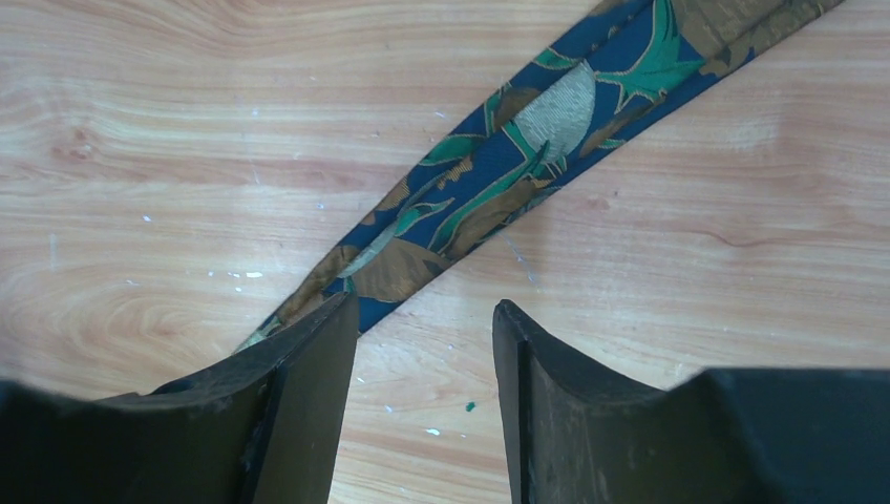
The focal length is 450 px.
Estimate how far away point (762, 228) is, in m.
0.189
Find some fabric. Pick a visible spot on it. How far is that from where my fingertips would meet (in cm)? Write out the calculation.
Where the fingertips would meet: at (422, 304), depth ≈ 14.9 cm
Fabric: at (650, 49), depth ≈ 18.3 cm
Forward = object depth - fingertip depth = 18.3 - 14.9 = 3.4 cm
Right of the fingertips ≈ 9.2 cm
Down from the fingertips ≈ -10.0 cm
Total distance = √(forward² + right² + down²) = √(3.4² + 9.2² + (-10.0)²) = 14.0 cm
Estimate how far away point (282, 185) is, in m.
0.228
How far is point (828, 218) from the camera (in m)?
0.184
